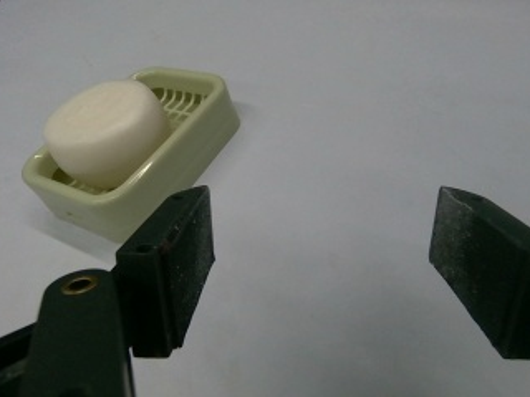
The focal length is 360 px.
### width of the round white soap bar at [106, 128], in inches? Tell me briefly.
The round white soap bar at [106, 128]: about 2.5 inches.

